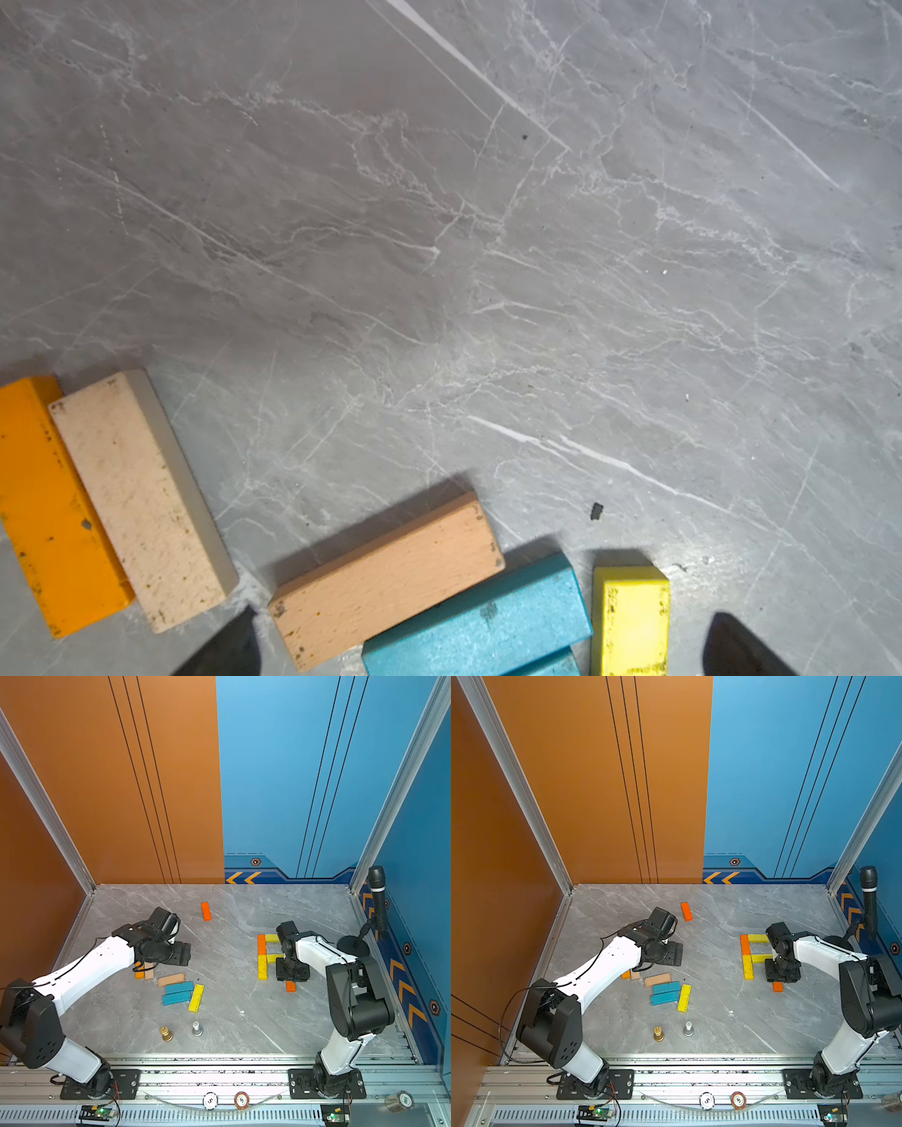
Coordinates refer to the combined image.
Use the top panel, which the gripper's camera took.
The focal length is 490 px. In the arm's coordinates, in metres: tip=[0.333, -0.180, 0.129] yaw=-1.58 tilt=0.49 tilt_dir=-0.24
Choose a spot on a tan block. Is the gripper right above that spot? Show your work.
Tan block: at (385, 578)
Going straight down, the gripper lands at: (455, 501)
Gap right in the image ≈ -0.028 m
Gap up in the image ≈ -0.027 m
Image right, in the arm's axes = (cos(yaw), sin(yaw)) = (cos(-1.58), sin(-1.58)) = (-0.009, -1.000)
Image up, in the arm's axes = (-sin(yaw), cos(yaw)) = (1.000, -0.009)
Move = gap right × image right + gap up × image up = -0.028 × (-0.009, -1.000) + (-0.027) × (1.000, -0.009) = (-0.027, 0.028) m
Target = tip + move = (0.333, -0.180) + (-0.027, 0.028) = (0.306, -0.152) m
Distance to move = √((-0.027)² + 0.028²) = 0.039 m
Lined up (within 0.02 m)? 0.039 ≥ 0.02, so no
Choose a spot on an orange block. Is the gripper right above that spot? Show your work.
Orange block: at (38, 502)
Going straight down, the gripper lands at: (455, 501)
Gap right in the image ≈ -0.151 m
Gap up in the image ≈ 0.005 m
Image right, in the arm's axes = (cos(yaw), sin(yaw)) = (cos(-1.58), sin(-1.58)) = (-0.009, -1.000)
Image up, in the arm's axes = (-sin(yaw), cos(yaw)) = (1.000, -0.009)
Move = gap right × image right + gap up × image up = -0.151 × (-0.009, -1.000) + 0.005 × (1.000, -0.009) = (0.006, 0.151) m
Target = tip + move = (0.333, -0.180) + (0.006, 0.151) = (0.339, -0.029) m
Distance to move = √(0.006² + 0.151²) = 0.151 m
Lined up (within 0.02 m)? 0.151 ≥ 0.02, so no
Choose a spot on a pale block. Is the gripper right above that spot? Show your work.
Pale block: at (141, 495)
Going straight down, the gripper lands at: (455, 501)
Gap right in the image ≈ -0.115 m
Gap up in the image ≈ 0.006 m
Image right, in the arm's axes = (cos(yaw), sin(yaw)) = (cos(-1.58), sin(-1.58)) = (-0.009, -1.000)
Image up, in the arm's axes = (-sin(yaw), cos(yaw)) = (1.000, -0.009)
Move = gap right × image right + gap up × image up = -0.115 × (-0.009, -1.000) + 0.006 × (1.000, -0.009) = (0.007, 0.115) m
Target = tip + move = (0.333, -0.180) + (0.007, 0.115) = (0.340, -0.065) m
Distance to move = √(0.007² + 0.115²) = 0.115 m
Lined up (within 0.02 m)? 0.115 ≥ 0.02, so no
